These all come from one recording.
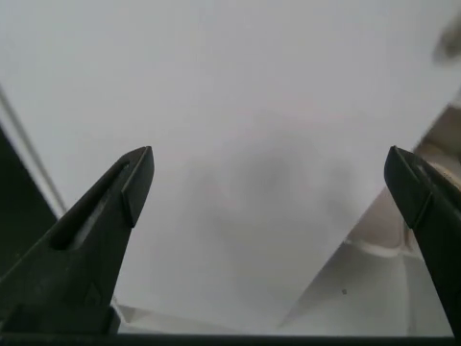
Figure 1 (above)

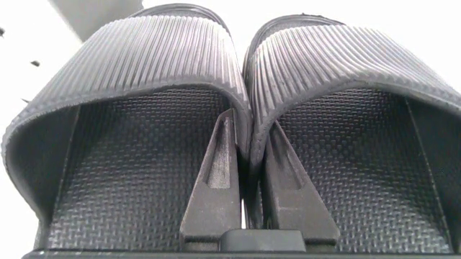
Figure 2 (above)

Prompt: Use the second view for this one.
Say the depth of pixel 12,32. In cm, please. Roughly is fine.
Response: about 36 cm

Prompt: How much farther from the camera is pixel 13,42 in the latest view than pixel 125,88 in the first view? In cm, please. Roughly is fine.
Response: 12 cm

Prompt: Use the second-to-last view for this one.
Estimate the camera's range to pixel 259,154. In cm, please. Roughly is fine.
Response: about 26 cm

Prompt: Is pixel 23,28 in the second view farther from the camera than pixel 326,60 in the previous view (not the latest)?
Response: yes

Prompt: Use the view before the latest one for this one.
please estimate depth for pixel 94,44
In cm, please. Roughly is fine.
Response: about 22 cm

